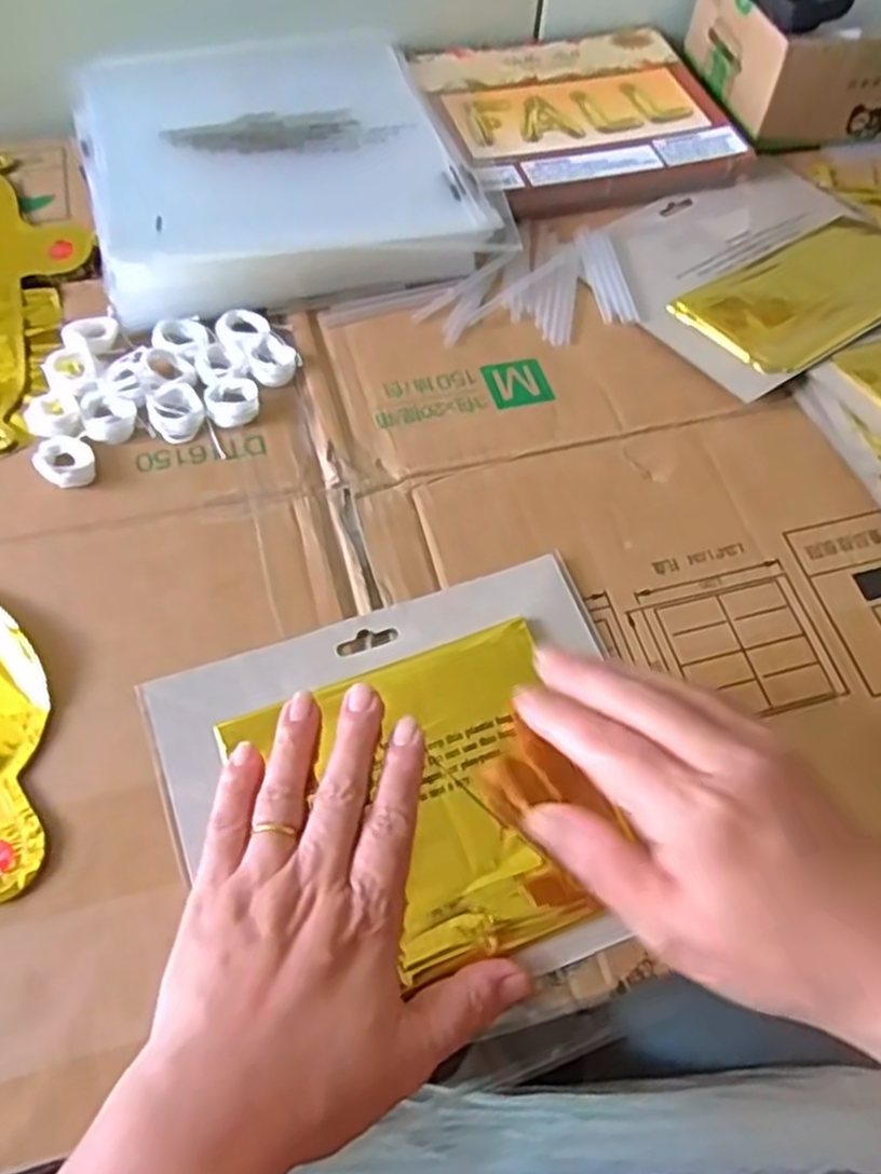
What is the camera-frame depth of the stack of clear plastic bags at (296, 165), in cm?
52.8
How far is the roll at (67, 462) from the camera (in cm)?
41.2
